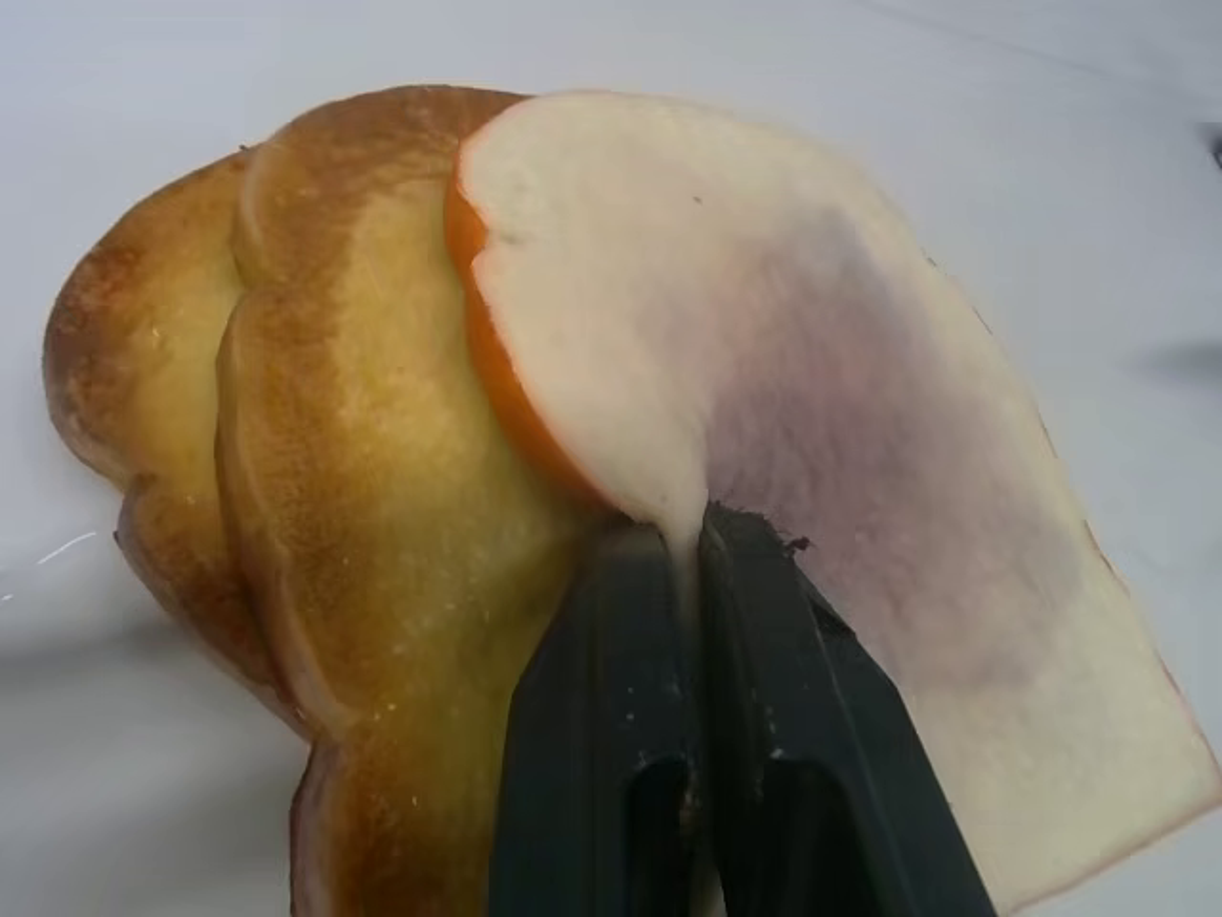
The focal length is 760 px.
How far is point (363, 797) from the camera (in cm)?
7.5
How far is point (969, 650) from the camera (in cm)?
11.0
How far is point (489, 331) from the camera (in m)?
0.09
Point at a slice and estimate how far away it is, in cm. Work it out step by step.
Pixel: (409, 554)
Edges: (236, 536), (546, 483)
Size in the image = sqrt((546 - 236)^2 + (536 - 483)^2) = 314 px
Physical size: about 3.5 cm
Depth = focal length * physical size / size in the image = 760 * 3.5 / 314 = 8.5 cm
